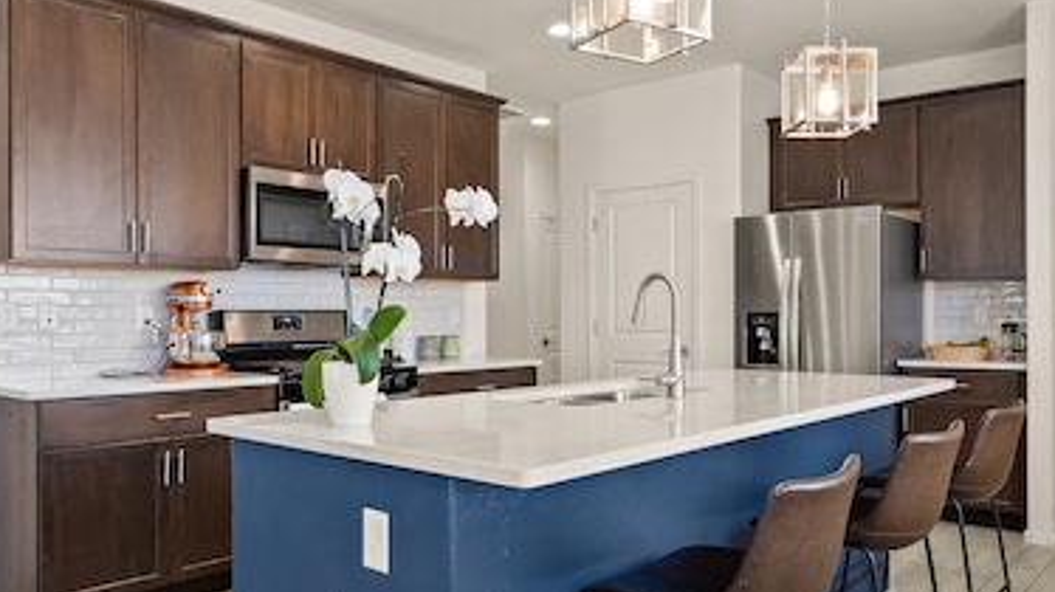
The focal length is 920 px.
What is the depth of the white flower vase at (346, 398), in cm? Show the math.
Endpoints: (343, 361), (343, 427)
Actual size ≈ 15.0 cm
Size in pixels = 427 - 361 = 66 px
Distance = focal length * actual size / size in pixels = 920 * 15.0 / 66 = 209.1 cm
